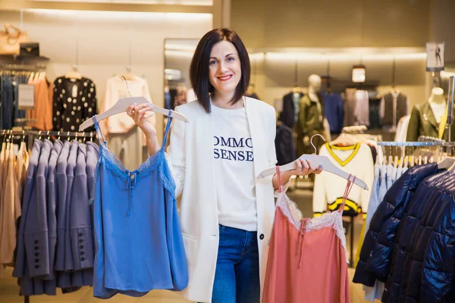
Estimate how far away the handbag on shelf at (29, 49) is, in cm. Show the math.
Opposite edges: (19, 49), (39, 49)
Physical size ≈ 21.4 cm
Size in the image = 39 − 19 = 20 px
Focal length ≈ 550 px
Distance from the camera = focal length × physical size / size in the image = 550 × 21.4 / 20 = 588.5 cm
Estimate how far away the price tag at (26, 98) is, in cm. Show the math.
Opposite edges: (26, 84), (26, 109)
Physical size ≈ 17.1 cm
Size in the image = 109 − 84 = 25 px
Distance from the camera = focal length × physical size / size in the image = 550 × 17.1 / 25 = 376.2 cm
